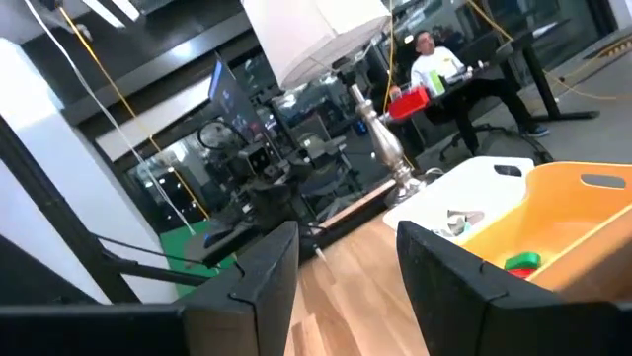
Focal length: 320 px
- gripper approach distance the yellow bin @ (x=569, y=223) (m): 0.25
- the yellow bin lateral position vs fingertips (m; count right as positive): 0.29
